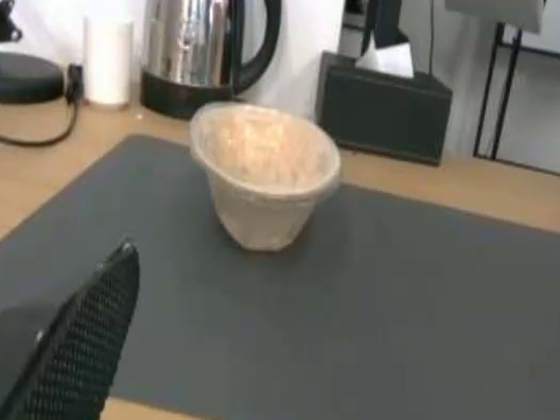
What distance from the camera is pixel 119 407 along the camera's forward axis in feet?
0.990

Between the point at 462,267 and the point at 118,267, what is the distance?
0.475 m

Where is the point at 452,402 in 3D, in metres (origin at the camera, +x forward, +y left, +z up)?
(0.350, -0.118, -0.099)

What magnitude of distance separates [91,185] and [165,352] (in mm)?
244

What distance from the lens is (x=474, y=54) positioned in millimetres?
2791

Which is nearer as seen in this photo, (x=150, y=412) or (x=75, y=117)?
(x=150, y=412)

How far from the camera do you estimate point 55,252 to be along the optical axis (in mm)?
424

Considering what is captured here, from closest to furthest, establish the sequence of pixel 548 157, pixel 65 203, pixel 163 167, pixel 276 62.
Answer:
pixel 65 203
pixel 163 167
pixel 276 62
pixel 548 157

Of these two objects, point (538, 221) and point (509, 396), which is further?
point (538, 221)

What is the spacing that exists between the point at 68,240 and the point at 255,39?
51.6cm

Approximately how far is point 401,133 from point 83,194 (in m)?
0.481

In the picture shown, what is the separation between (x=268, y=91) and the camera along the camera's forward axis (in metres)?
0.916

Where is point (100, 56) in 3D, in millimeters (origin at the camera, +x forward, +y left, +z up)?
(733, 250, 161)

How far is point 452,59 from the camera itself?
9.291ft

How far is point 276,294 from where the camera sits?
1.400ft

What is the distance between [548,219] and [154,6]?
0.606 meters

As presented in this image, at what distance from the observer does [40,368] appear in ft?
0.268

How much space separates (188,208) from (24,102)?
0.335 m

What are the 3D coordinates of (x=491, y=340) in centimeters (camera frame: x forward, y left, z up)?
(42.1, -17.5, -8.1)

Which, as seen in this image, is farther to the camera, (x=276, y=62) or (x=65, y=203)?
(x=276, y=62)

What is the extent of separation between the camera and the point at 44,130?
654 mm

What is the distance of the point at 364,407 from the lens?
333mm

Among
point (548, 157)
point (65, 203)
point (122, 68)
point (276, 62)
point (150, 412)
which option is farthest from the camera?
point (548, 157)
